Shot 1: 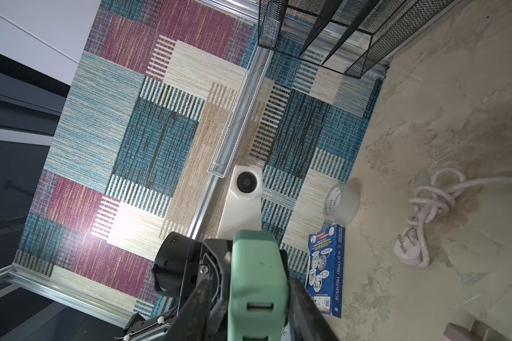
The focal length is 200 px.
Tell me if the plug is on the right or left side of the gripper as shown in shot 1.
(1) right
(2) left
(1) right
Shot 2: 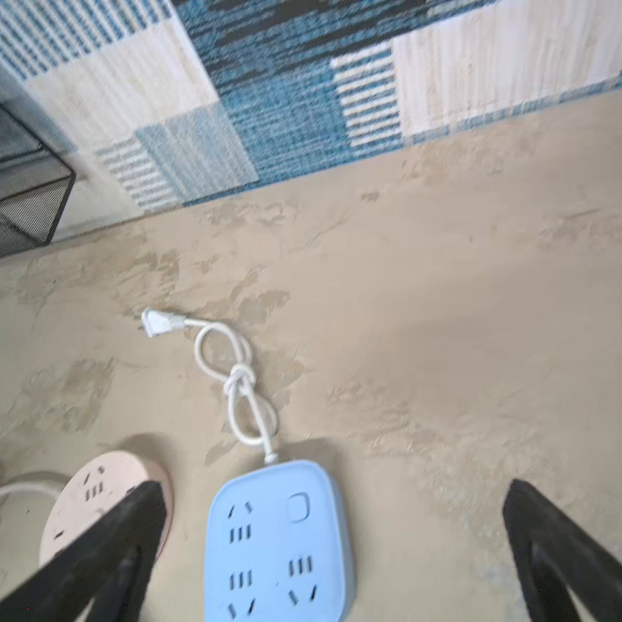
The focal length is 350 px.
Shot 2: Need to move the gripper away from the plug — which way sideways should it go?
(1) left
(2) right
(2) right
